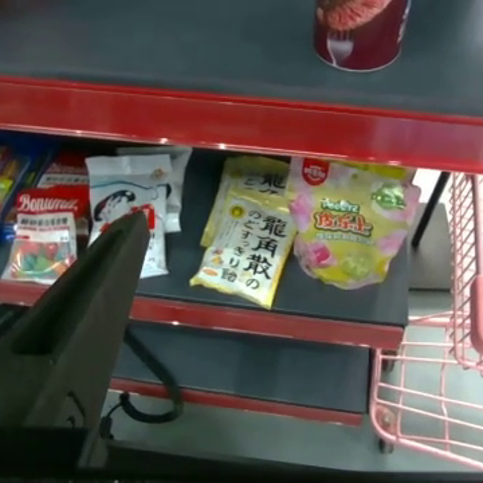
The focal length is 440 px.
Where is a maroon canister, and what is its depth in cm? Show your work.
Position in the image: (358, 28)
Opposite edges: (314, 35), (401, 35)
Span in pixels = 401 - 314 = 87 px
Actual span ~ 5.8 cm
Distance = focal length * actual span / span in pixels = 440 * 5.8 / 87 = 29.3 cm
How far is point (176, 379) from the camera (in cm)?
103.0
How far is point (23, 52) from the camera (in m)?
0.333
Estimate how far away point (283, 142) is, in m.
0.319
